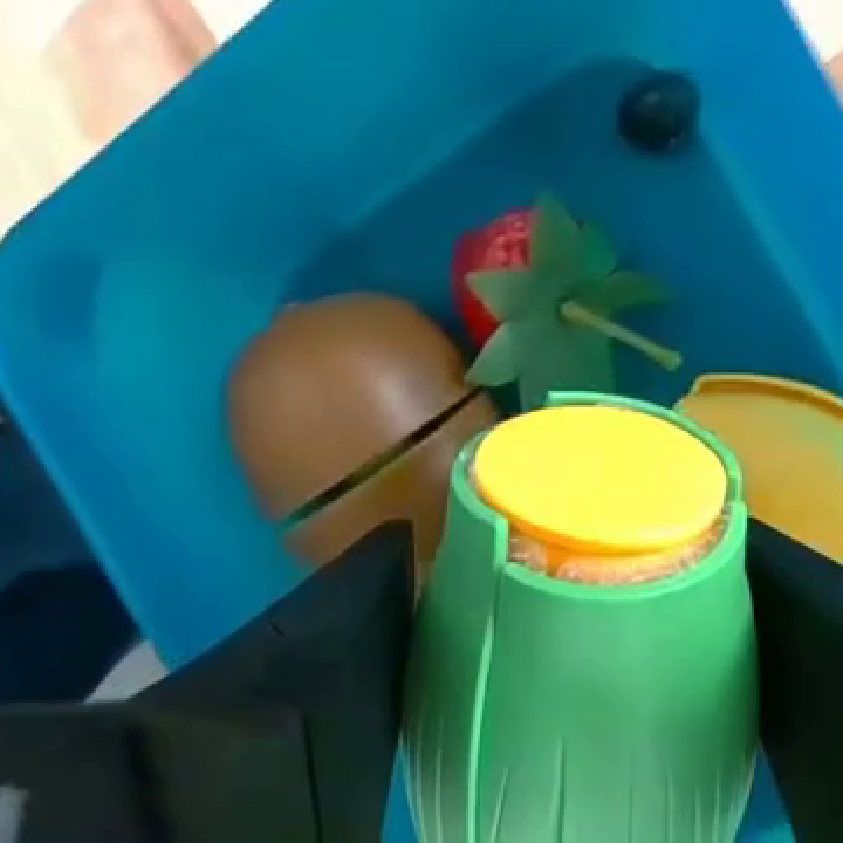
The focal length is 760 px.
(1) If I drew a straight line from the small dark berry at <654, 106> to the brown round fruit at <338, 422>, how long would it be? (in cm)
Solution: That's roughly 8.4 centimetres.
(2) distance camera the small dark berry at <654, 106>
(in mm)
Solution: Roughly 144 millimetres from the viewpoint.
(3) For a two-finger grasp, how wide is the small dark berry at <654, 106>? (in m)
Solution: Probably around 0.015 metres.
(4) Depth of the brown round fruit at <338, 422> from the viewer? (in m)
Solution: I'd say 0.134 metres.
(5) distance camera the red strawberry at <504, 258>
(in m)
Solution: Roughly 0.134 metres from the viewpoint.
